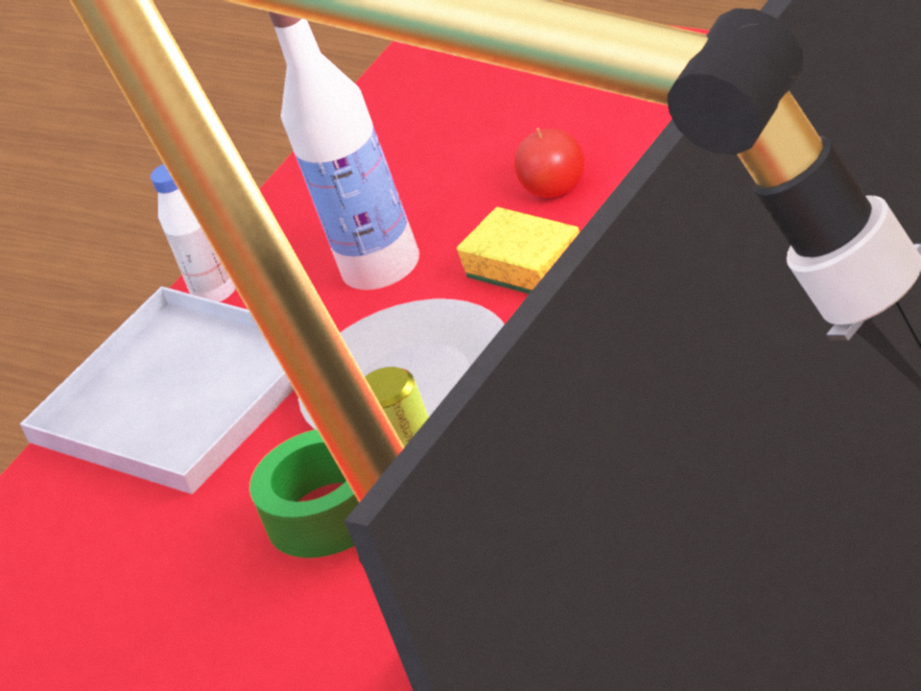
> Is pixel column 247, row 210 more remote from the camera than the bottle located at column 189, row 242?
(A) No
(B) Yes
A
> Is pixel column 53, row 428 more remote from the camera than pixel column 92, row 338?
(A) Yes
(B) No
B
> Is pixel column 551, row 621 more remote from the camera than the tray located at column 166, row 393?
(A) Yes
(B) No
B
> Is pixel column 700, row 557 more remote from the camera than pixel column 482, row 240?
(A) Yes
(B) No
B
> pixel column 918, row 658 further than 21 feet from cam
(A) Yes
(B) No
B
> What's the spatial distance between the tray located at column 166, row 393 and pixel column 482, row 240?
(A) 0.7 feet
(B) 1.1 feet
B
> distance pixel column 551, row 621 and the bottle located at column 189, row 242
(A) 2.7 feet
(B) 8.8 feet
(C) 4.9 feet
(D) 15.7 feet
A
